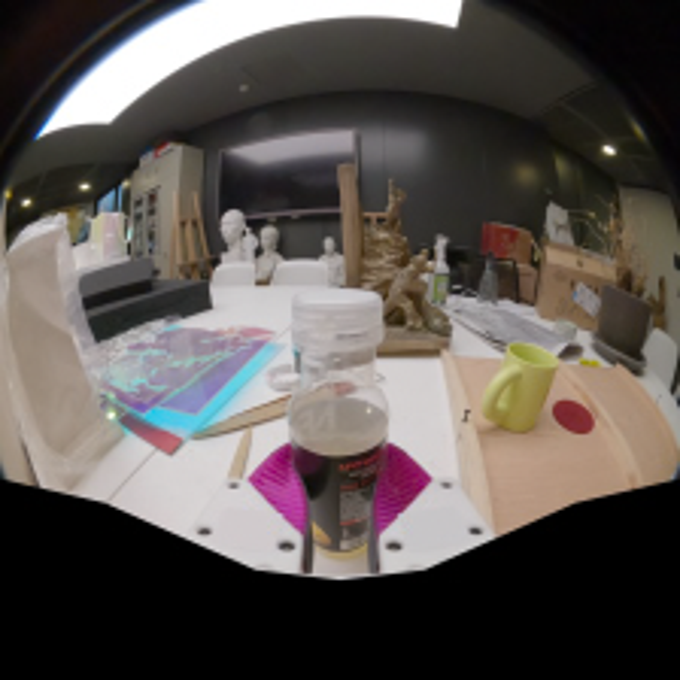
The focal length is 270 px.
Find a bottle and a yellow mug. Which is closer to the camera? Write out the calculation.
Bottle: at (335, 411), depth ~ 9.3 cm
Yellow mug: at (517, 393), depth ~ 25.9 cm
Comparison: 9.3 < 25.9
Closer to the camera: bottle
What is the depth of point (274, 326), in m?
0.664
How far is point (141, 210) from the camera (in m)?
2.214
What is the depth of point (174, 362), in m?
0.366
